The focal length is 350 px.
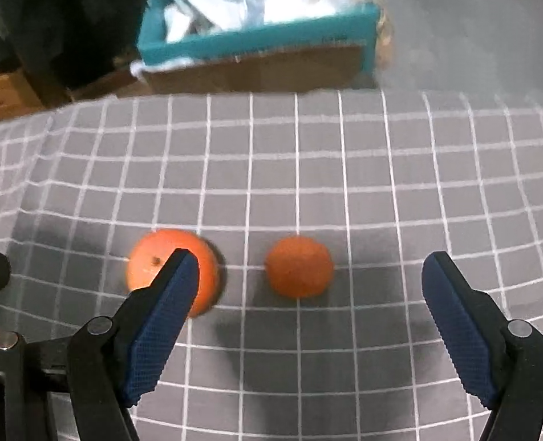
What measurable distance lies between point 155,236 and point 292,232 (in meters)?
0.106

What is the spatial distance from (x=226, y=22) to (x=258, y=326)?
16.47 inches

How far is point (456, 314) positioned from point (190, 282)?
79 mm

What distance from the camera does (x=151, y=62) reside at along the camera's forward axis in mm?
444

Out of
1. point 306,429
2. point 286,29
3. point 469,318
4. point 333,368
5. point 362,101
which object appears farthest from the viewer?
point 286,29

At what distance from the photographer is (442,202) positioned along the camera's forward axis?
0.880 ft

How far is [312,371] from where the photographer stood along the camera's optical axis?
9.18 inches

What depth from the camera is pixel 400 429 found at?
7.93 inches

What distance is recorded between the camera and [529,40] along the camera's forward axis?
2.780ft

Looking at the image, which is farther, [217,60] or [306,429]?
[217,60]

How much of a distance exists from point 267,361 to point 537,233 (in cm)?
24.0

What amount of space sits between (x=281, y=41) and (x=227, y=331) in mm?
372

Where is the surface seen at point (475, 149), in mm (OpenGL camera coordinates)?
(180, 58, -270)

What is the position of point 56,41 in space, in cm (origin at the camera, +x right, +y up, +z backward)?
(-41.3, 30.5, -50.1)

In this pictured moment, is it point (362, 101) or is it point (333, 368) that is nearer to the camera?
point (333, 368)

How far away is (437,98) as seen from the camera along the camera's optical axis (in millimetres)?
285

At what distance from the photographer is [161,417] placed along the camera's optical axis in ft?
0.731

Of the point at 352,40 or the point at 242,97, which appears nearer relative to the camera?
the point at 242,97

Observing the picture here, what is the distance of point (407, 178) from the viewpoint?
27.9 centimetres

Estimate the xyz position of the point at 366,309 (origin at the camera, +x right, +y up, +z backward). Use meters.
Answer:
(0.068, -0.067, -0.247)

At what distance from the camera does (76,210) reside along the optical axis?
11.61 inches

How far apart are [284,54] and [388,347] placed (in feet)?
1.303

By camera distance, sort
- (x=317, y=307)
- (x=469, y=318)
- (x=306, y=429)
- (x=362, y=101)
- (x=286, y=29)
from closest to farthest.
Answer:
(x=469, y=318)
(x=306, y=429)
(x=317, y=307)
(x=362, y=101)
(x=286, y=29)
